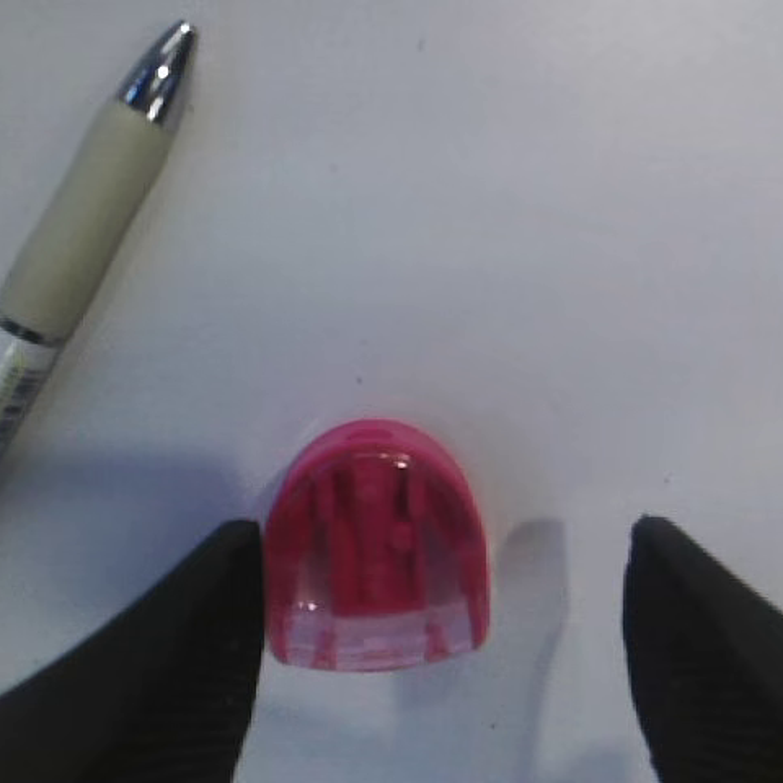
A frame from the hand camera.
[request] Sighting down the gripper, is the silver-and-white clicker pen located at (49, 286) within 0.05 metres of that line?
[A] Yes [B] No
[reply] B
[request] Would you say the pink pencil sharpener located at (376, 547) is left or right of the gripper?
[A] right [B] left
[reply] B
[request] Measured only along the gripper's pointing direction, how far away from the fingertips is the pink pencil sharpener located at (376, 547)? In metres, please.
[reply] 0.009 metres
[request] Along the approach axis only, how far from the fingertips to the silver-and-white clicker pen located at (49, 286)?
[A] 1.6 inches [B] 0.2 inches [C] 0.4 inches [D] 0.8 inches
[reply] D
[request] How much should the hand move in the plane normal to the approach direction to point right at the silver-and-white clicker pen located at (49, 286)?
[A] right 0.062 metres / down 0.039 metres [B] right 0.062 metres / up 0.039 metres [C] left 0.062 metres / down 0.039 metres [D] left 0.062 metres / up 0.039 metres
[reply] D
